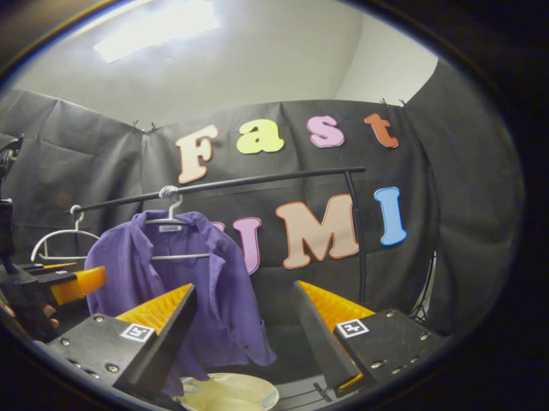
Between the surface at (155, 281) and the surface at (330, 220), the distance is 0.678 m.
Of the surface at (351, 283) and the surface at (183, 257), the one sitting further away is the surface at (351, 283).
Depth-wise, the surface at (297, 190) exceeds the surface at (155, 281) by 0.531 m.
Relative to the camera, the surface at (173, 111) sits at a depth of 1.496 m.
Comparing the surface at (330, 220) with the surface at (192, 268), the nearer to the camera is the surface at (192, 268).
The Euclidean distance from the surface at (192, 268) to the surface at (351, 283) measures 0.659 m.
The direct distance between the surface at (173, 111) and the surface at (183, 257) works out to 1.908 m.
